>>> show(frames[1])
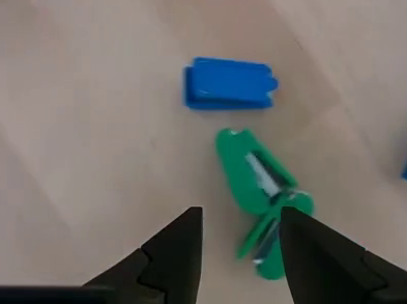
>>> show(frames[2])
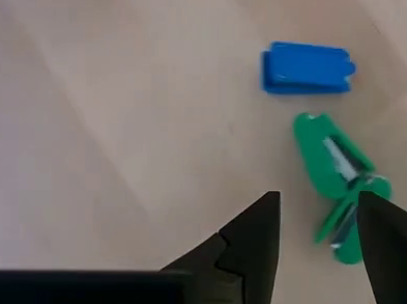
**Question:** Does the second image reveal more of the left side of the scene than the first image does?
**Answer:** yes

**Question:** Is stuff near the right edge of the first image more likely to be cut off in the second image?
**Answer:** yes

